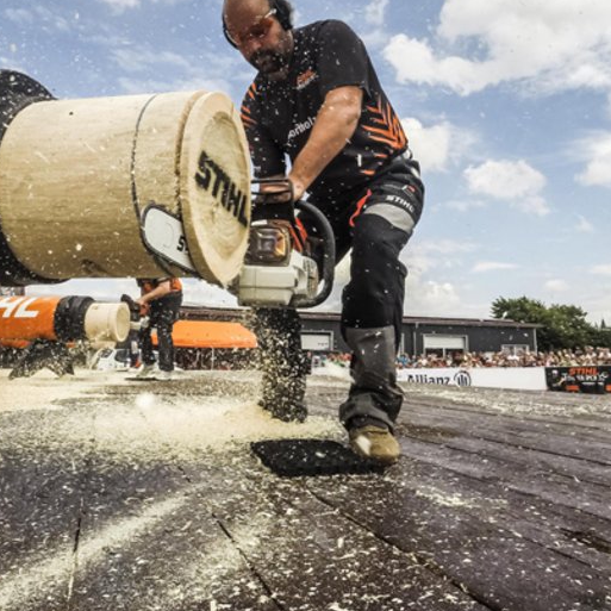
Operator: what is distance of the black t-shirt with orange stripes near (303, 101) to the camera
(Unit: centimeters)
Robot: Approximately 242.1cm.
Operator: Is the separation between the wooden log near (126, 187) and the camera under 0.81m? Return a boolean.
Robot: False
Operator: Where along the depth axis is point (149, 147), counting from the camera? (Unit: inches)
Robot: It's about 54.8in away.
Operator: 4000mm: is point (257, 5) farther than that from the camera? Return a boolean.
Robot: False
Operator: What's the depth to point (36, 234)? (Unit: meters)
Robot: Looks like 1.443m.
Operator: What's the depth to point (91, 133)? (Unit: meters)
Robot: Maybe 1.419m.
